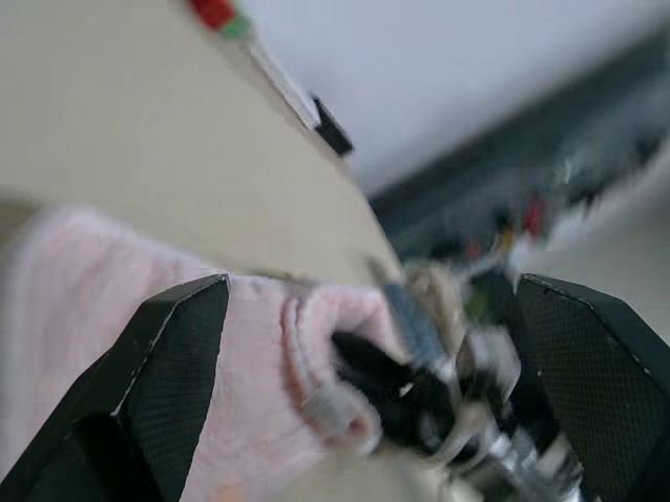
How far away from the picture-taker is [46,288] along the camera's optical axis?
14.0 centimetres

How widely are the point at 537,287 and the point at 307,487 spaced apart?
0.563 ft

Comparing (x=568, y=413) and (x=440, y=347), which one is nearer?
(x=568, y=413)

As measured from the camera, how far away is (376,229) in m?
0.850

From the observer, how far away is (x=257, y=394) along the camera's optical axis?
0.212 meters

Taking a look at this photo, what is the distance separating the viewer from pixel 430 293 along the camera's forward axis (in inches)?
24.34

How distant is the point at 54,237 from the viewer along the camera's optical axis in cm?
15.4

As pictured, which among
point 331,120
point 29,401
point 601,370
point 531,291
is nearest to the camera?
point 601,370

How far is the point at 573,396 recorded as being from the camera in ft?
0.254

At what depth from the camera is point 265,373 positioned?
0.228 metres

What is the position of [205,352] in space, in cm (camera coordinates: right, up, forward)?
(-2.7, -2.1, 8.7)

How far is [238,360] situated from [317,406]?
5.7 cm

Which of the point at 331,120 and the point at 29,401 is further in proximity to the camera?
the point at 331,120

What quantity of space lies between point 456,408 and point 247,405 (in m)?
0.137

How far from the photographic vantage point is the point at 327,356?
0.279m

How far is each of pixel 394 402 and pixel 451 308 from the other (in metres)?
0.355

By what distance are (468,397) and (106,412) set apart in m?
0.238

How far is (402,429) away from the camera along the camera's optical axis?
0.881 ft

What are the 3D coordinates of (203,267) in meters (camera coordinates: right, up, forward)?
(-0.070, -0.009, 0.221)

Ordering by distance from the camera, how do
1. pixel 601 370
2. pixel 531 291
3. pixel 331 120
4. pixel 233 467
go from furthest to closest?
pixel 331 120
pixel 233 467
pixel 531 291
pixel 601 370

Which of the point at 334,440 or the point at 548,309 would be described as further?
the point at 334,440

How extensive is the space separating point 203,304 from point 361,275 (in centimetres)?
46.9

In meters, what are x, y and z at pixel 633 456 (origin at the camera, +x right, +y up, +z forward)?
(0.045, -0.031, 0.062)
